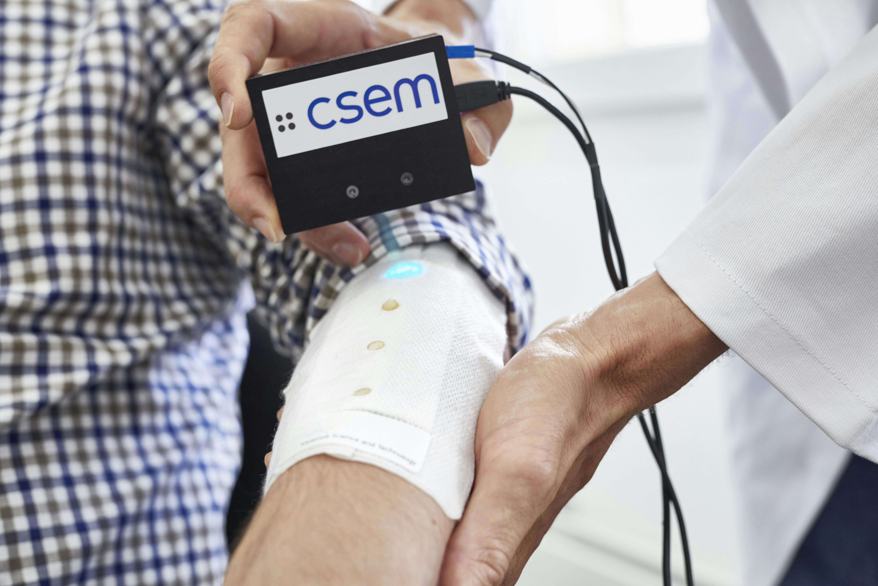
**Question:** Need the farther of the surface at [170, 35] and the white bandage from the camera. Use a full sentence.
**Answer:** Depth comparison of the surface at [170, 35] and the white bandage: the farther is the surface at [170, 35].

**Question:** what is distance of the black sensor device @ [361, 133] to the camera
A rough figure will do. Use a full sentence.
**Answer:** In this image, the depth of the black sensor device @ [361, 133] is roughly 36 cm.

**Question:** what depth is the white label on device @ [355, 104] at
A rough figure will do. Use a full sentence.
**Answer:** In this image, the depth of the white label on device @ [355, 104] is roughly 35 cm.

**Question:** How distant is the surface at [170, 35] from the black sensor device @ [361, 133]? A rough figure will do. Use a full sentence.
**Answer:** A string stretched from the black sensor device @ [361, 133] to the surface at [170, 35] would measure 20 cm.

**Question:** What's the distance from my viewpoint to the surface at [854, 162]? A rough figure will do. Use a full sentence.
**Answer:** The camera depth at the surface at [854, 162] is 33 cm.

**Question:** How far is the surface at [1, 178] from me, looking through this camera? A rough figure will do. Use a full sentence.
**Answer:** The depth of the surface at [1, 178] is 44 cm.

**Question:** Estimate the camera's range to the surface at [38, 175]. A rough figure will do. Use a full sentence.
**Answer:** The camera sees the surface at [38, 175] at a depth of 44 cm.

